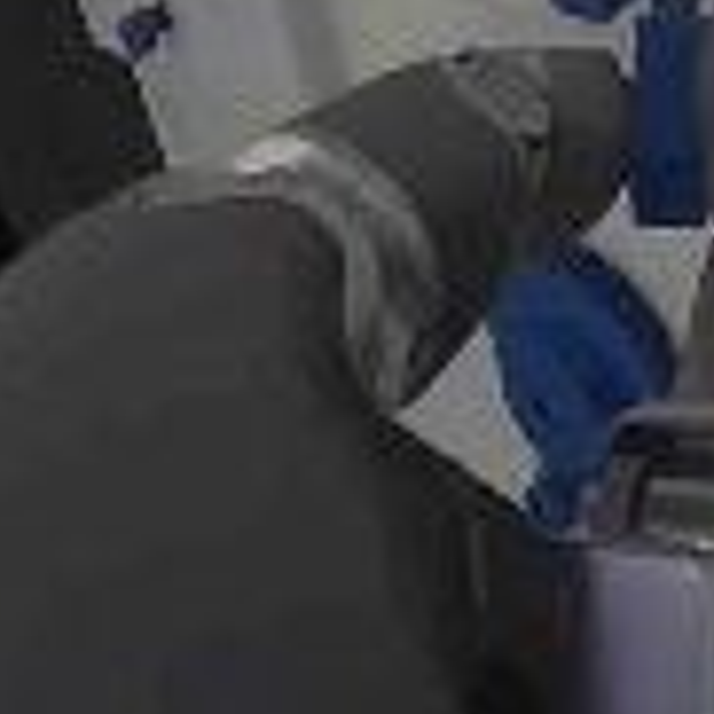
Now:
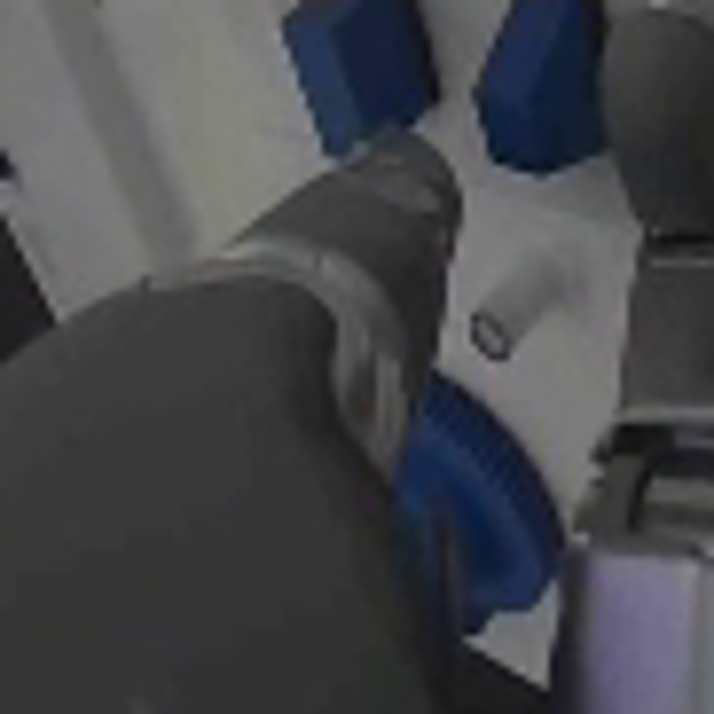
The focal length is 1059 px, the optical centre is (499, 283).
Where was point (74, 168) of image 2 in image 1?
[245, 20]
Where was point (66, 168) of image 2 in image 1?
[236, 20]
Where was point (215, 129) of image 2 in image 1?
out of view
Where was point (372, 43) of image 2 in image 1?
out of view
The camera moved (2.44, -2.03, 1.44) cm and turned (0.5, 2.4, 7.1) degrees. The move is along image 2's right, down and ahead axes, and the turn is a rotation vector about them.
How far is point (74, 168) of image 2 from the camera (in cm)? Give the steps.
Same point in image 1: (245, 20)
Lens distortion: too large to triangulate
Estimated depth: about 25.8 cm
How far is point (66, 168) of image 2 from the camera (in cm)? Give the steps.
Same point in image 1: (236, 20)
Lens distortion: too large to triangulate
Estimated depth: about 26.2 cm
